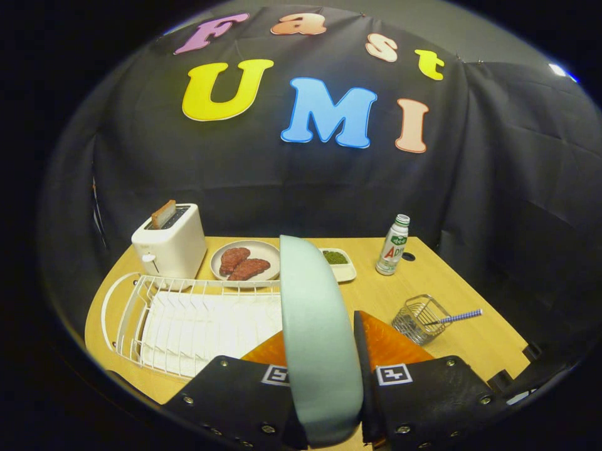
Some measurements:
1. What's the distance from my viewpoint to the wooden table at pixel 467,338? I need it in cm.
The wooden table at pixel 467,338 appears at a camera distance of 26.7 cm.
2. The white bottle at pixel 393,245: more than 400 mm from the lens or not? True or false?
true
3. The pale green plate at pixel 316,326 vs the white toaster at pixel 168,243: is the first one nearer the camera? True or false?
true
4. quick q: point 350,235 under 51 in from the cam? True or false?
true
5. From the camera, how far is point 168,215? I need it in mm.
From the viewpoint of this photo, point 168,215 is 445 mm away.
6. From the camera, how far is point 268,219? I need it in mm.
Point 268,219 has a depth from the camera of 787 mm.
